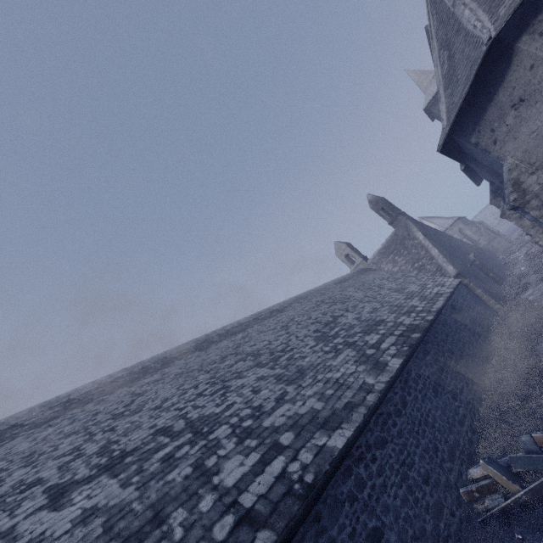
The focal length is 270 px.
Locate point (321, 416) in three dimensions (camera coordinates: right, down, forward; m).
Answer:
(1.13, 3.23, 6.06)

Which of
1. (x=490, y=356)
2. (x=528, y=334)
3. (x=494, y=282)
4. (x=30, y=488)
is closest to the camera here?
(x=30, y=488)

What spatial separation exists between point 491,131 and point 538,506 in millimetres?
10193

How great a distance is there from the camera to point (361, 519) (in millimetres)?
4504

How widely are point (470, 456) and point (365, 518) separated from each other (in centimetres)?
391

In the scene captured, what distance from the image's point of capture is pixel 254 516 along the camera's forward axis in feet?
13.3

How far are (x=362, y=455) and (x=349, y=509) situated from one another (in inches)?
40.2

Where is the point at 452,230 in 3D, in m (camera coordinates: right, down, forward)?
(26.90, -6.11, 40.31)

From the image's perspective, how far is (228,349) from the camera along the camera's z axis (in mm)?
11672

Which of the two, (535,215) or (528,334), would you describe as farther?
(528,334)

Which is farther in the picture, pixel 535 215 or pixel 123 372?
pixel 123 372

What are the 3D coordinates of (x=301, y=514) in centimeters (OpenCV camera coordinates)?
(44, 359, 401)

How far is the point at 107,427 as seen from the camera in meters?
7.14

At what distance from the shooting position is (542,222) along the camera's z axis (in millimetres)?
8648

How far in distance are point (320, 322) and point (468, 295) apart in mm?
9588

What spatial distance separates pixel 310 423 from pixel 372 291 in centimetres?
1244

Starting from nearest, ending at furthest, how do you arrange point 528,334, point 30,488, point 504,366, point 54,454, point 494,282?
point 30,488
point 54,454
point 504,366
point 528,334
point 494,282

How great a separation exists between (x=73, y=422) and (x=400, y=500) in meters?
8.49

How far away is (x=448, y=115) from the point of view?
9984 millimetres

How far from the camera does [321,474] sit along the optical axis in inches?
179

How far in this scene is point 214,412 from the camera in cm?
694

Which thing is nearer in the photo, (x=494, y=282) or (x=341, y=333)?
(x=341, y=333)

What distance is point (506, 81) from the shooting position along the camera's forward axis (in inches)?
308
